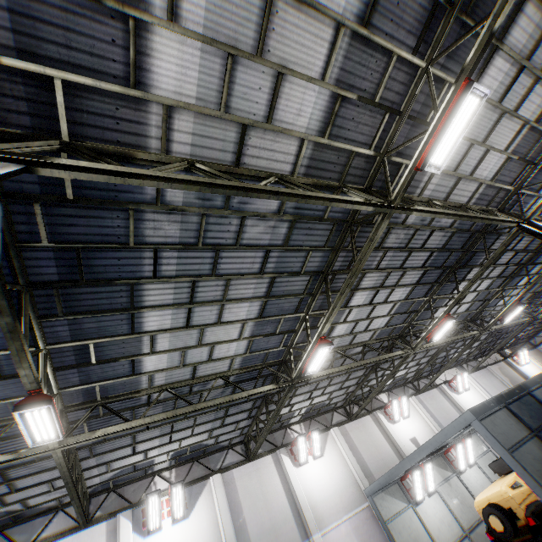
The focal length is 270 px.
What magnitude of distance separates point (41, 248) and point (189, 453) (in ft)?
42.1

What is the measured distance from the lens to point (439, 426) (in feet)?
66.1

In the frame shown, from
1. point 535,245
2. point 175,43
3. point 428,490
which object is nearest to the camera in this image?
point 175,43

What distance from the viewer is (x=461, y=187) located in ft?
30.2

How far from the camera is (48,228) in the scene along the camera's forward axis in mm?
4961

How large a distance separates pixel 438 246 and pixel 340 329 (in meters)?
5.26

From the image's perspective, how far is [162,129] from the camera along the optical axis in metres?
4.65

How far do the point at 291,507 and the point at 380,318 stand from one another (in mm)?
10700

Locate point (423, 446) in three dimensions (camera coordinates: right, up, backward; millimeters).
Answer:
(6122, -7077, -10914)

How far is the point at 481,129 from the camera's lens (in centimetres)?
787

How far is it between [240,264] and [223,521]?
1287cm

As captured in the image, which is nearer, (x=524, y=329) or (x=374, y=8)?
(x=374, y=8)

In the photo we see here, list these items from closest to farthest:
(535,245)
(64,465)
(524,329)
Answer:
(64,465) < (535,245) < (524,329)

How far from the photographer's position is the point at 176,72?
170 inches

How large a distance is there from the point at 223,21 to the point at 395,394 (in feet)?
80.0

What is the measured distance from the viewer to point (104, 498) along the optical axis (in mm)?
12172

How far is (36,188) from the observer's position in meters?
4.52

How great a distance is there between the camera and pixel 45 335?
20.7 ft

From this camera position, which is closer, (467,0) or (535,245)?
(467,0)

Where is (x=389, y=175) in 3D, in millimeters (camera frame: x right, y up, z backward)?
(3310, 2650, -7539)

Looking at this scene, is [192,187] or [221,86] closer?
[192,187]

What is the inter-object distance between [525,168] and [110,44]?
13080 mm

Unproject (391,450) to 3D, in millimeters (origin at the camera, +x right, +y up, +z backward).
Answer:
(7849, -11704, -17625)
